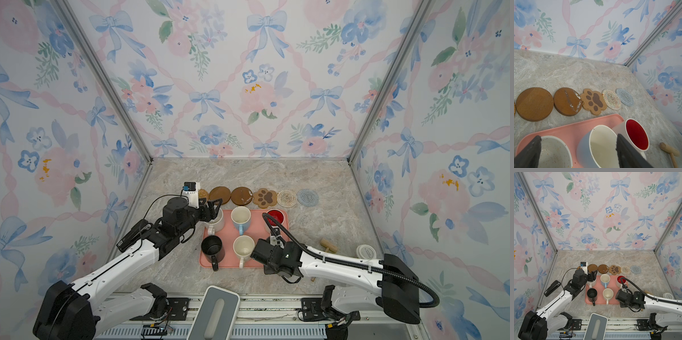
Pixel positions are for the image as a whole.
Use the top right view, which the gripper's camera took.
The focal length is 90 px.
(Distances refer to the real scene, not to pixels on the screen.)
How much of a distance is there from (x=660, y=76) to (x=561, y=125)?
0.709 metres

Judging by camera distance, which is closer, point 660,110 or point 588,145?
point 588,145

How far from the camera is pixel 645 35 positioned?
739 millimetres

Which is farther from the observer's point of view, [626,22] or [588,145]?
[626,22]

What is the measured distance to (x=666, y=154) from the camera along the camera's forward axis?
1.441 feet

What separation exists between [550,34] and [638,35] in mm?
566

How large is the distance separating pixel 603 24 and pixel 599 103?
383 mm

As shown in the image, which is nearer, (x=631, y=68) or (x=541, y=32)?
(x=541, y=32)

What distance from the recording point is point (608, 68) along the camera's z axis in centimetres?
65.3

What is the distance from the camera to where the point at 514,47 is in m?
0.356

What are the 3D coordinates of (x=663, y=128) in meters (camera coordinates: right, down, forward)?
(0.317, 0.210, 0.554)

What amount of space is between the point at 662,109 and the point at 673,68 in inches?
9.79

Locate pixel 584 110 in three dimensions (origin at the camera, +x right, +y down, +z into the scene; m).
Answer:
(-0.052, 0.094, 0.348)

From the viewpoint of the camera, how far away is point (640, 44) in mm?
786

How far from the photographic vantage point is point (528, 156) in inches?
2.33

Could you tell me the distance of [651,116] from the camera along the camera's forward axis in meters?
0.561

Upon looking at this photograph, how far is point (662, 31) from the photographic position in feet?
2.397

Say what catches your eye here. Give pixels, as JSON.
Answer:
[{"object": "speckled cream cup", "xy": [555, 151]}]
